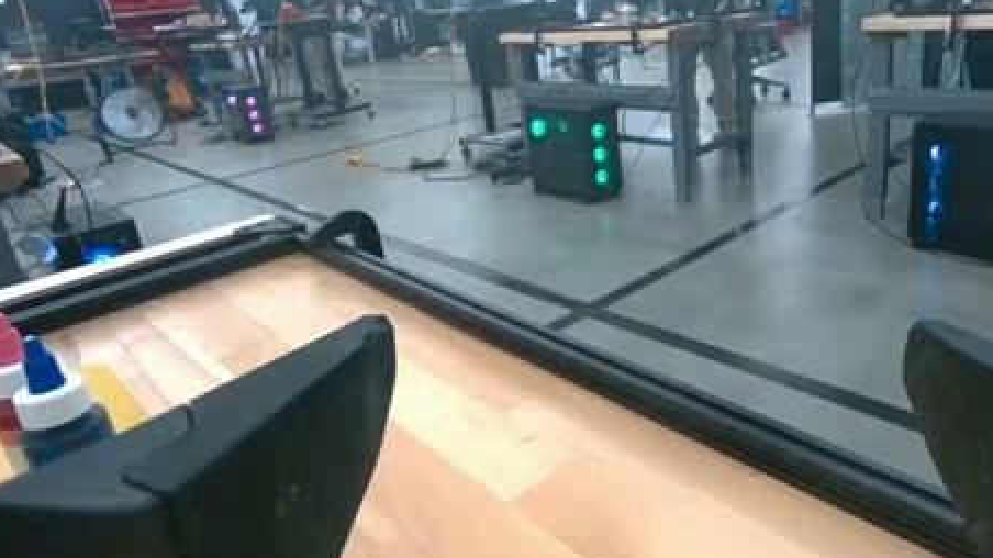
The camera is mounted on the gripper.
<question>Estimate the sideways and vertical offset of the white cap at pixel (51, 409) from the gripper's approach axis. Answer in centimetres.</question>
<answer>25.6 centimetres left, 12.6 centimetres down</answer>
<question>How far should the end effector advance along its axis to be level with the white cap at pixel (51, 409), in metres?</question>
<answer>0.177 metres</answer>
